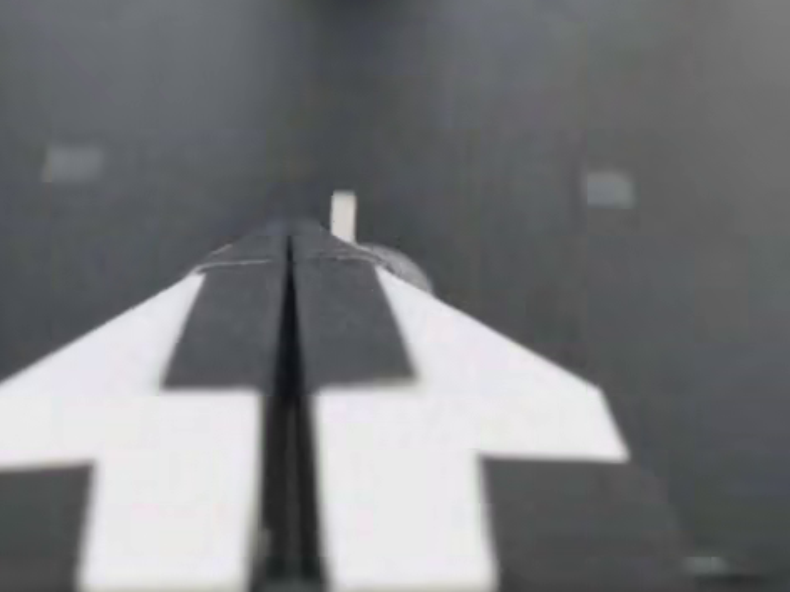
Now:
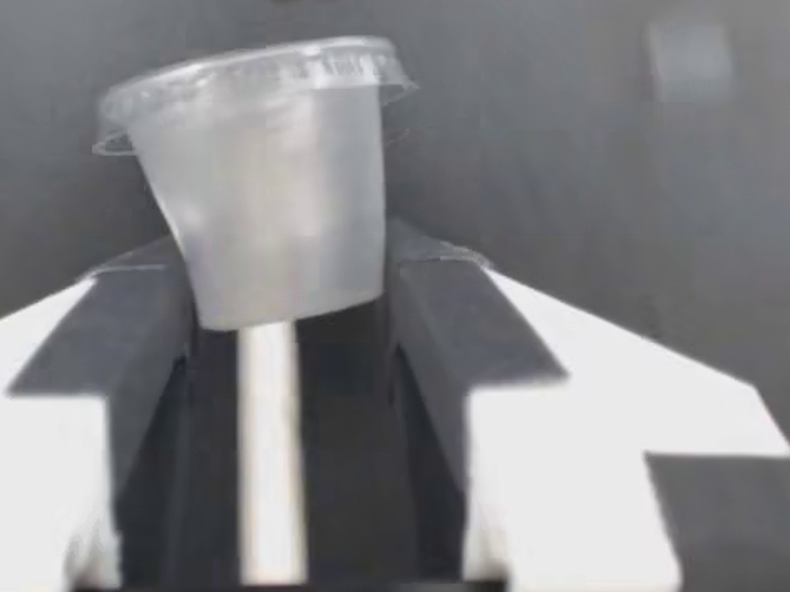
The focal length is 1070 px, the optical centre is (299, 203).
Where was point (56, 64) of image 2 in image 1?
[216, 160]
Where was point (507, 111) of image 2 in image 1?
[491, 206]
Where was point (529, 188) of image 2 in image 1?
[501, 250]
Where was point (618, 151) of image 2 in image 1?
[557, 234]
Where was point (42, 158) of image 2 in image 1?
[207, 213]
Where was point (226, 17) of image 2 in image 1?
[321, 140]
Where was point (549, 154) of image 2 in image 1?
[515, 233]
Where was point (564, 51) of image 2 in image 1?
[528, 174]
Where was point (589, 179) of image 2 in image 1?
[538, 248]
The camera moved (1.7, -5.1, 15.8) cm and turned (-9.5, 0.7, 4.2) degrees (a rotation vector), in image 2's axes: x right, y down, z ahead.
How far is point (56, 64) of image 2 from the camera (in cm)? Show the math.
Match in image 1: (216, 160)
Lens distortion: small
Corrected for the turn = (216, 160) rotated by (9.5, -0.7, -4.2) degrees = (191, -14)
Shift in x = 191 - 56 = 135 px
Pixels from centre = 191 - 299 = -108 px
Depth = (focal length × move right - pixels from centre × move ahead) / shift = (1070 × 1.7 - (-108) × 15.8) / 135 = (1819 - (-1706.4)) / 135 = 3525.4 / 135 = 26.1 cm
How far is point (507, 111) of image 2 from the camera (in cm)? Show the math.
Match in image 1: (491, 206)
Lens distortion: small
Corrected for the turn = (491, 206) rotated by (9.5, -0.7, -4.2) degrees = (473, 13)
Shift in y = 13 - 111 = -98 px
Pixels from centre = 13 - 203 = -190 px
Depth = (focal length × move down - pixels from centre × move ahead) / shift = (1070 × (-5.1) - (-190) × 15.8) / (-98) = (-5457 - (-3002)) / (-98) = -2455 / (-98) = 25.1 cm
